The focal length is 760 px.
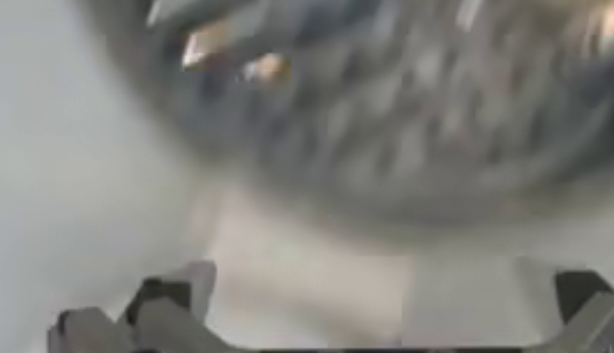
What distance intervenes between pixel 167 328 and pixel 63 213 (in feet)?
1.00

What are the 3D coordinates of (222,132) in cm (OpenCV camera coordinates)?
(-3.6, -1.9, 32.6)

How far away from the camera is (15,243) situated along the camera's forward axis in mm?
453

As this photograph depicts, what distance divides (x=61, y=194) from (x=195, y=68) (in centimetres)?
17.4

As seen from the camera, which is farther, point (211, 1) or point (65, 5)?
point (65, 5)

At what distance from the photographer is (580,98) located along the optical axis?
1.135ft

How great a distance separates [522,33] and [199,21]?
0.489ft

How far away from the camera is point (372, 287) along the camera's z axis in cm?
29.0

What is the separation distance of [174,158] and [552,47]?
0.767 ft

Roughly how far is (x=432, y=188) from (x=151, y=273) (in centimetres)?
20.4

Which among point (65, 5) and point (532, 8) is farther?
point (65, 5)

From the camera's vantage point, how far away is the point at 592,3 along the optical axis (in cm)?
33.7

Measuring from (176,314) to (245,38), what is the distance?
173 millimetres

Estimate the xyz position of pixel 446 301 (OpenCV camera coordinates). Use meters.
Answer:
(0.090, 0.079, 0.494)

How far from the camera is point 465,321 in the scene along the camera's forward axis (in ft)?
1.63

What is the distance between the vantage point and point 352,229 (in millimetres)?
283

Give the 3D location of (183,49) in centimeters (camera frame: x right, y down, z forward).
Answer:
(-5.2, -5.4, 32.3)

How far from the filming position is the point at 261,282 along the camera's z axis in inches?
11.22

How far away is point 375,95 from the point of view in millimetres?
337

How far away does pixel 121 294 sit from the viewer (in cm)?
46.2
